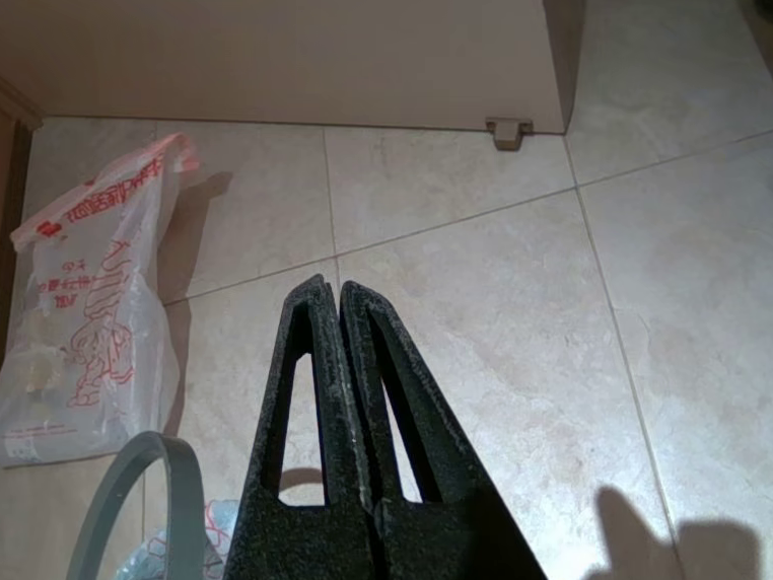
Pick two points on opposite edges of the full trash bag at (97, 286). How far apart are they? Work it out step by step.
Real size ≈ 42.7 cm
Opposite edges: (74, 461), (114, 160)
Apparent size = sqrt((114 - 74)^2 + (461 - 160)^2) = 304 px
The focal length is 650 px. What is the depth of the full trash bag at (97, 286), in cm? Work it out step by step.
Depth = focal length * real size / apparent size = 650 * 42.7 / 304 = 91.3 cm
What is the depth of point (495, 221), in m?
0.765
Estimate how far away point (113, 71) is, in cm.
98.8
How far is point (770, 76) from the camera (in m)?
0.677
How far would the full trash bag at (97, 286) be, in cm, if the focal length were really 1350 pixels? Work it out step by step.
Depth = focal length * real size / apparent size = 1350 * 42.7 / 304 = 189.6 cm
